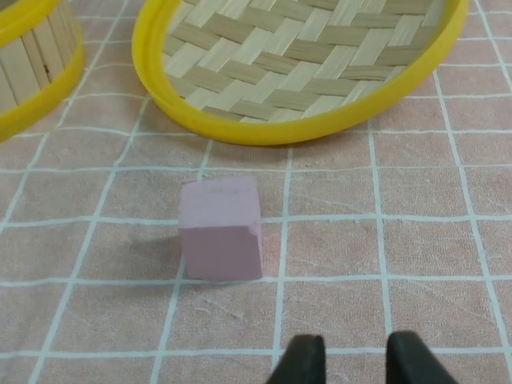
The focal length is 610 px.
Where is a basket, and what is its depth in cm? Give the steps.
Location: (280, 49)
Edges: (133, 55), (445, 55)
Apparent size = 445 − 133 = 312 px
Actual size ≈ 20.3 cm
Distance from the camera = focal length × actual size ÷ apparent size = 610 × 20.3 ÷ 312 = 39.7 cm
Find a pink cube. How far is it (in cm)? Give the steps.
Location: (221, 210)
Edges: (217, 178), (223, 281)
Apparent size = √((223 − 217)² + (281 − 178)²) = 103 px
Actual size ≈ 4.7 cm
Distance from the camera = focal length × actual size ÷ apparent size = 610 × 4.7 ÷ 103 = 27.8 cm
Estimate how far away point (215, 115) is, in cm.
37.8
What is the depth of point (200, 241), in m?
0.26
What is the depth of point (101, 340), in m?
0.26
